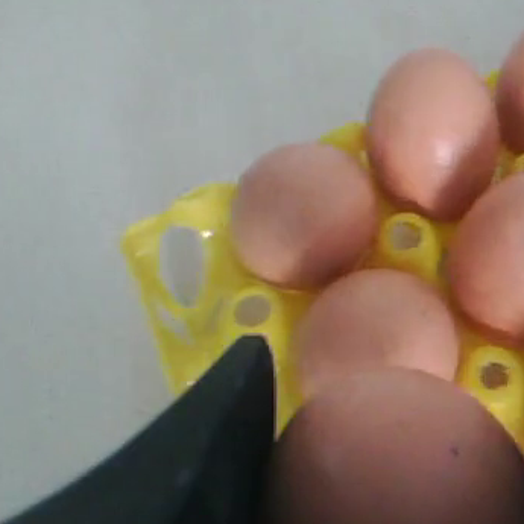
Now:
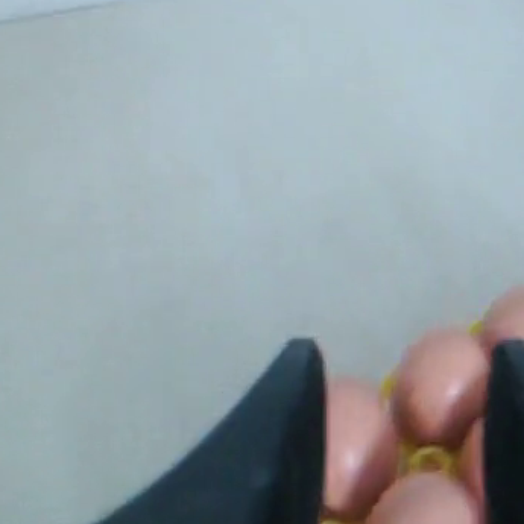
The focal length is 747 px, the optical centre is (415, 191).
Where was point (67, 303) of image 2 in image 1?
out of view
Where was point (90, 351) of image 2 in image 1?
[149, 27]
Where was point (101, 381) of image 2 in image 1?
[160, 60]
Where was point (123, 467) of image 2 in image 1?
[184, 149]
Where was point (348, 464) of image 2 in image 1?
[442, 156]
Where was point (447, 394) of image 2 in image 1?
out of view
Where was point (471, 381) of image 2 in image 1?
out of view
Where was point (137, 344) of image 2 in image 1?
[201, 24]
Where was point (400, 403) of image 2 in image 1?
[507, 102]
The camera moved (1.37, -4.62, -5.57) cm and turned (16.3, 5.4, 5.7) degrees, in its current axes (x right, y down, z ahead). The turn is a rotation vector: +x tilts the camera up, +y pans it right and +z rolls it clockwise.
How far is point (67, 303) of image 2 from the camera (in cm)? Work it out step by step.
Match in image 1: out of view, so can't triangulate
Depth by eye ≈ 40.5 cm
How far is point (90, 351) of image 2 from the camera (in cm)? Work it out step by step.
Match in image 1: (149, 27)
Lens distortion: small
Without the rotation = (149, 27) rotated by (-16.3, -5.4, -5.7) degrees = (67, 271)
Disparity in y = 271 - 351 = -80 px
Pixels from centre = 271 - 191 = 80 px
Depth = (focal length · move down - pixels from centre · move ahead) / disparity = (747 · (-4.62) - 80 · (-5.57)) / (-80) = (-3451.14 - (-445.6)) / (-80) = -3005.54 / (-80) = 37.6 cm
